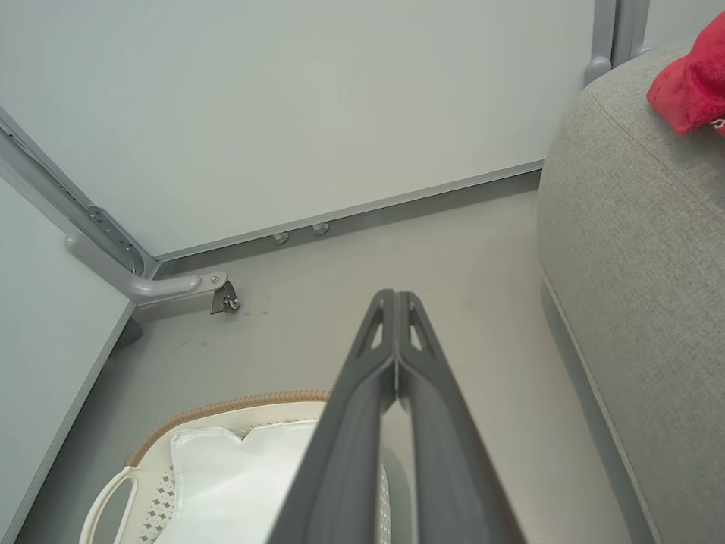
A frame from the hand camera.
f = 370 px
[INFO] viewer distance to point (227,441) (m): 0.464
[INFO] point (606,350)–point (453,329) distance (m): 0.287
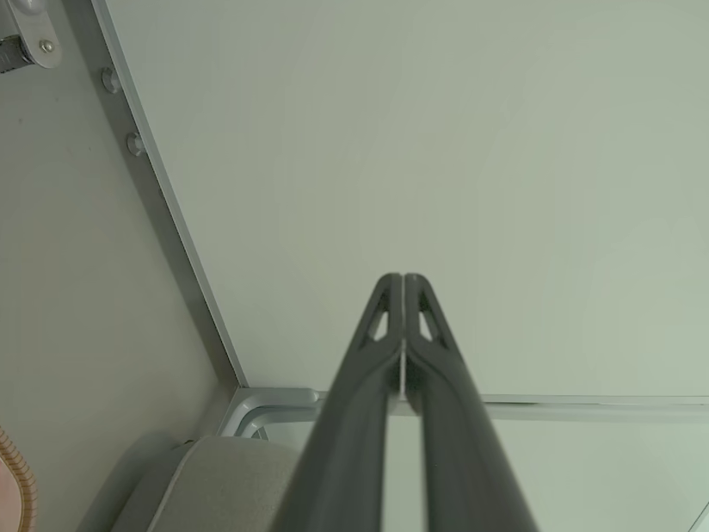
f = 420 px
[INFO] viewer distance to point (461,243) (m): 0.669
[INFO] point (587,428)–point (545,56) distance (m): 0.710
